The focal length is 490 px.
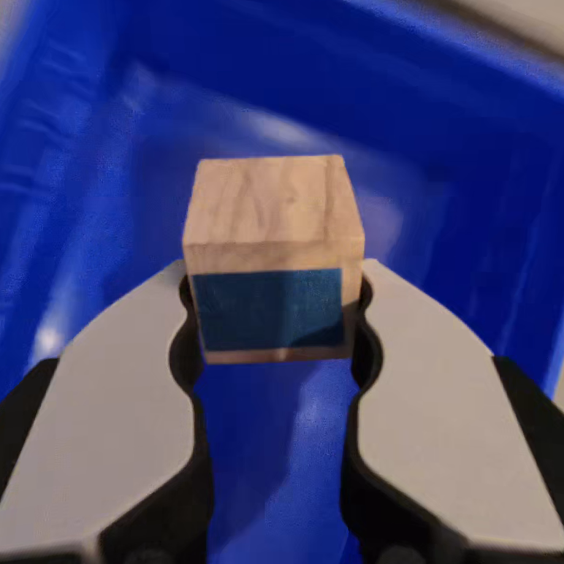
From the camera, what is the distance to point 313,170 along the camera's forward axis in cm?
12.6

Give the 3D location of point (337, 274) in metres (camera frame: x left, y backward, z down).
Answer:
(-0.013, -0.111, -0.002)

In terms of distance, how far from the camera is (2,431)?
0.078 meters

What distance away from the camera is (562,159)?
206 millimetres

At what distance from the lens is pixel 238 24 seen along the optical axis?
0.666 feet

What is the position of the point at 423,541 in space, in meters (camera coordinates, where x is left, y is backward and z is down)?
(-0.019, -0.065, 0.035)

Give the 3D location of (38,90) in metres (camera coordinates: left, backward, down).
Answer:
(0.085, -0.173, -0.067)

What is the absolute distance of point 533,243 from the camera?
20.6 centimetres

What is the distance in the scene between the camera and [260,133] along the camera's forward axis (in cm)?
26.5

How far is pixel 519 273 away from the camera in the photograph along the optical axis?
0.207 m

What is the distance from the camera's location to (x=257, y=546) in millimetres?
257

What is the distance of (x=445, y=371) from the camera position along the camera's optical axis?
0.294 ft
